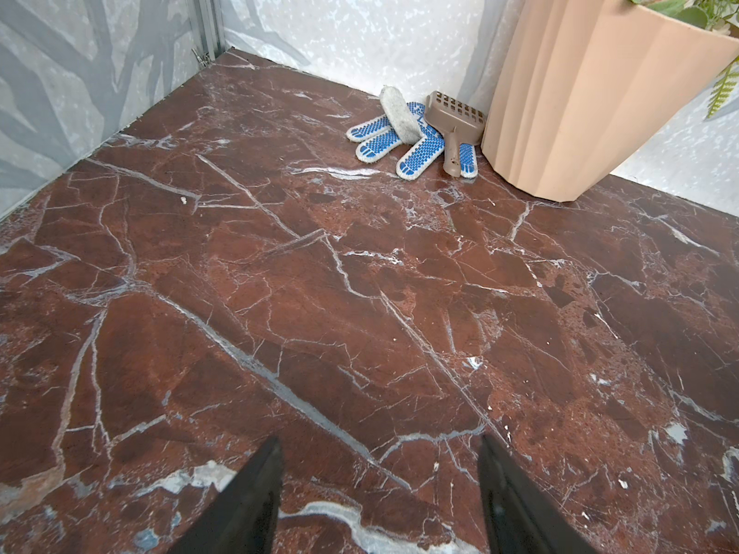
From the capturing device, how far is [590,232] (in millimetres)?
373

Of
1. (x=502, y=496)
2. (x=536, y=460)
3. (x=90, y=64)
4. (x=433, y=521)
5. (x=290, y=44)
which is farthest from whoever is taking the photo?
(x=290, y=44)

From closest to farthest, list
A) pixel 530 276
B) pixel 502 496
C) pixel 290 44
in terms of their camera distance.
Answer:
pixel 502 496
pixel 530 276
pixel 290 44

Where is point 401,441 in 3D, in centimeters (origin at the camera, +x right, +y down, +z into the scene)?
(2.1, 10.1, 20.3)

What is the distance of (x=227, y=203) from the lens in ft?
0.953

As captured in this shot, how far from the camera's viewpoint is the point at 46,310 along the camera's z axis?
21.0cm

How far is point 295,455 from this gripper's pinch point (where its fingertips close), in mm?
116

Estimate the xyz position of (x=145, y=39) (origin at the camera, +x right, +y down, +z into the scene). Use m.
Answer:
(-0.277, -0.276, 0.392)

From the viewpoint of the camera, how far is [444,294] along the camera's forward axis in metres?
0.277

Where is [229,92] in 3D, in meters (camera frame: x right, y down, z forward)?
(-0.174, -0.217, 0.393)

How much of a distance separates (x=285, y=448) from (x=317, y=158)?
0.900 ft

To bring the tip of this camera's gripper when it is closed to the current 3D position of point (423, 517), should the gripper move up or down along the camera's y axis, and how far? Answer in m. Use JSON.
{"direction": "down", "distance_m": 0.082}

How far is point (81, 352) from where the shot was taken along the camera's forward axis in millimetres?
200

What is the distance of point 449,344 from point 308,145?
0.861ft

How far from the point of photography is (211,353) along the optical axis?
0.213 metres

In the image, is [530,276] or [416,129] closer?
[530,276]

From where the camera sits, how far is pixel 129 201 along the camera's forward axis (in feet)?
0.888

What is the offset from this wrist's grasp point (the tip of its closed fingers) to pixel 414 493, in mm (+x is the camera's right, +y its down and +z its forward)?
(26, 73, 94)

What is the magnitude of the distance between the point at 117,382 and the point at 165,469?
6.0cm

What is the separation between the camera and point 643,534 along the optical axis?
198 mm

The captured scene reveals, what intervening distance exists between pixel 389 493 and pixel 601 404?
18.6cm

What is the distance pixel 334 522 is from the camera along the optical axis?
0.571 ft

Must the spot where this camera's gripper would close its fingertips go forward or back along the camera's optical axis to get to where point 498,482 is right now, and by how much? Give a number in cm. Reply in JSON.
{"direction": "back", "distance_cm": 1.8}

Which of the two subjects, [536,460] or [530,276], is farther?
[530,276]

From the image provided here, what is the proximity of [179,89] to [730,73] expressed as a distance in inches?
23.66

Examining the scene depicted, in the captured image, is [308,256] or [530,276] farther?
[530,276]

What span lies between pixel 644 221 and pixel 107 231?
0.604m
